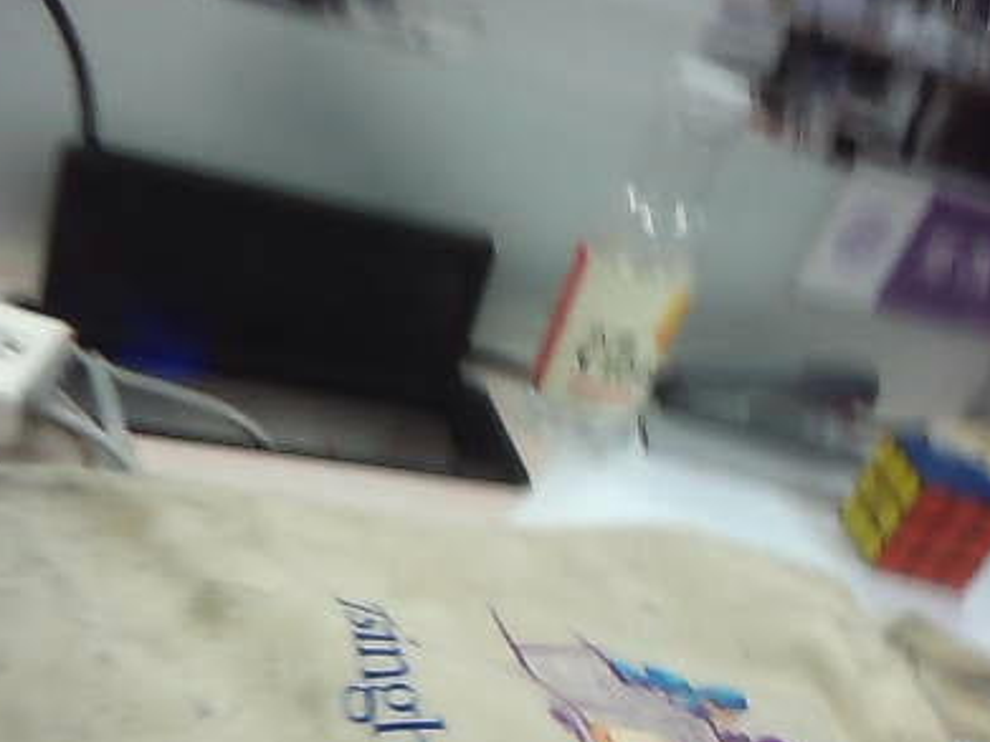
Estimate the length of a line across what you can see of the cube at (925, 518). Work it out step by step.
Real span ≈ 7.1 cm
Opposite edges: (897, 570), (961, 455)
Apparent span = √((961 - 897)² + (570 - 455)²) = 132 px
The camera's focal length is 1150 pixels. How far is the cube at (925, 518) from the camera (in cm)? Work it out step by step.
Depth = focal length × real span / apparent span = 1150 × 7.1 / 132 = 61.9 cm
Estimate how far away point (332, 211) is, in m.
0.591
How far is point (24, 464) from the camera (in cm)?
41.9
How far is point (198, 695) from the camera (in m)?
0.356
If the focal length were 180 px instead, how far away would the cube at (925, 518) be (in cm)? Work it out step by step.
Depth = focal length × real span / apparent span = 180 × 7.1 / 132 = 9.7 cm
